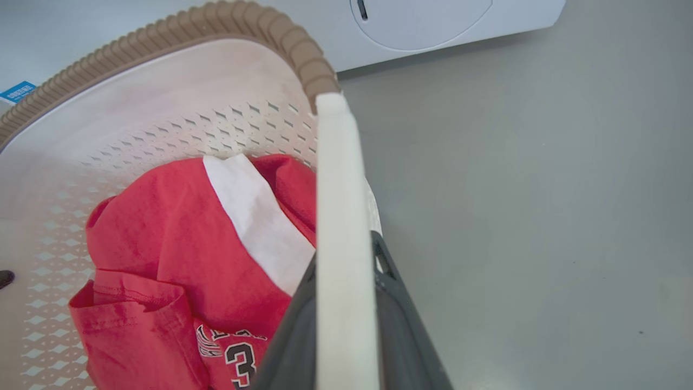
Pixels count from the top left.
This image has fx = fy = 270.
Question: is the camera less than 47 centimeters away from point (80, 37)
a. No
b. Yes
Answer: b

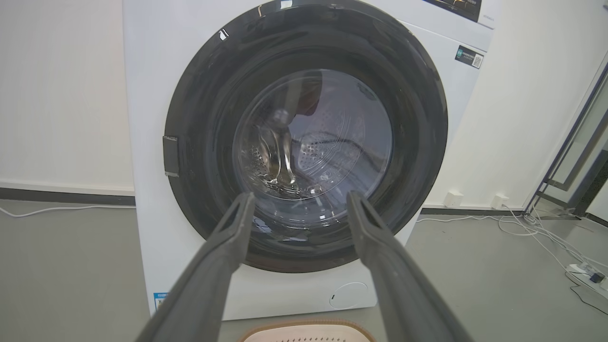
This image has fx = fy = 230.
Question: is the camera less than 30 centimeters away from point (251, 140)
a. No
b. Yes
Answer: a

